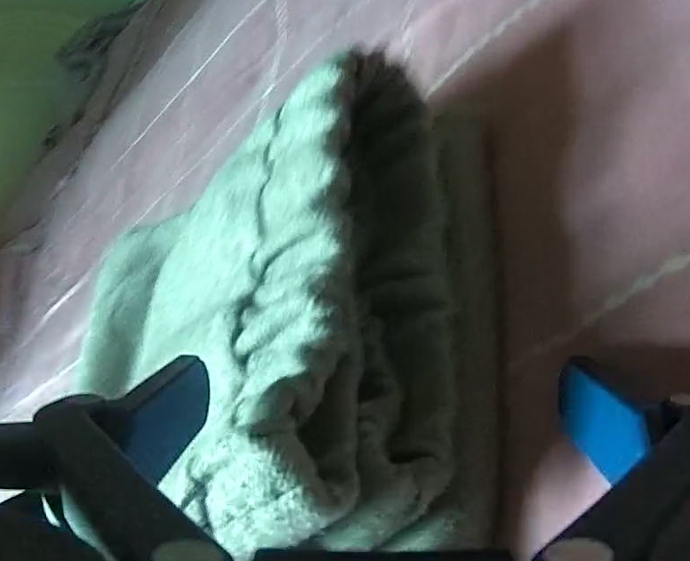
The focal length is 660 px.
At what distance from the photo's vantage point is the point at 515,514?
0.160m

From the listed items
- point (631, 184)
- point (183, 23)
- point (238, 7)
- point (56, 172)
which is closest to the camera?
point (631, 184)

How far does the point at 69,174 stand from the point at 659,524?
3.802 feet

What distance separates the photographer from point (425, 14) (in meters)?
0.317

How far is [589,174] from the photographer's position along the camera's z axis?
0.612ft

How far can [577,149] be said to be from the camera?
194 millimetres

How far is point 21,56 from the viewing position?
1702 millimetres

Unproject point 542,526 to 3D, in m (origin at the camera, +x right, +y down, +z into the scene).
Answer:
(0.047, 0.061, 0.149)

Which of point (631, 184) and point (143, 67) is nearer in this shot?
point (631, 184)

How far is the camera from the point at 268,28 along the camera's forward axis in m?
0.524

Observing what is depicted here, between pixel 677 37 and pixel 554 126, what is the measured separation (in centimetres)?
5.1

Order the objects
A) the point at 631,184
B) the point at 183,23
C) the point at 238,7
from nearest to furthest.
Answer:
the point at 631,184 → the point at 238,7 → the point at 183,23

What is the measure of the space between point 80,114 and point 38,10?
76.0 centimetres

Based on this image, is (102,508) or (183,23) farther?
(183,23)

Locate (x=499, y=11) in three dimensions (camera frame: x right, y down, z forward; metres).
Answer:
(0.065, -0.115, 0.263)

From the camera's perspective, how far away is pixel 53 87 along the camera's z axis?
1493mm

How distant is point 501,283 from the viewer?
0.652 ft

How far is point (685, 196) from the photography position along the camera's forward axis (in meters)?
0.155

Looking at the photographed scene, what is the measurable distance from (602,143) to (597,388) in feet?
0.337

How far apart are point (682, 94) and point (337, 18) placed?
291 mm

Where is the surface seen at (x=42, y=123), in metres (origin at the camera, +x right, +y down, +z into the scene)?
(-0.745, -0.369, 1.476)

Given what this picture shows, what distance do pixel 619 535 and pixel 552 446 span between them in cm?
10.1
